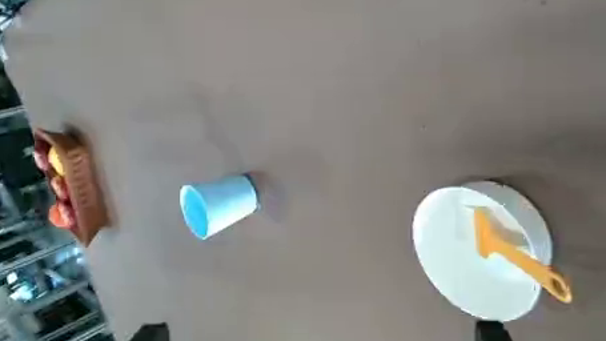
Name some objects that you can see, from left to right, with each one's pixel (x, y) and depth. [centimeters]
red fruit: [59, 185], 123.6 cm
red fruit: [67, 212], 125.1 cm
brown basket: [87, 200], 122.4 cm
light blue cup: [208, 209], 65.5 cm
white plate: [444, 236], 46.5 cm
orange spatula: [489, 243], 44.0 cm

